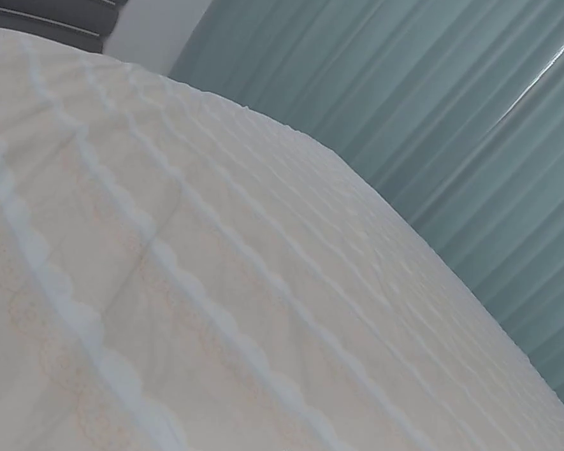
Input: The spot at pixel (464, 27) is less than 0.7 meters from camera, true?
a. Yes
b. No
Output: b
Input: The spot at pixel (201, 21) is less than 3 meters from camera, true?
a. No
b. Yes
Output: b
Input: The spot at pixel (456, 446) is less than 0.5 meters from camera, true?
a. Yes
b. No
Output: a
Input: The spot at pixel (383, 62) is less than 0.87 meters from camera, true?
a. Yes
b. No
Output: b
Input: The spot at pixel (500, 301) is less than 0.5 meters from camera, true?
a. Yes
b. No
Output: b
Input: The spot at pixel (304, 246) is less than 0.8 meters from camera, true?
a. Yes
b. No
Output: a
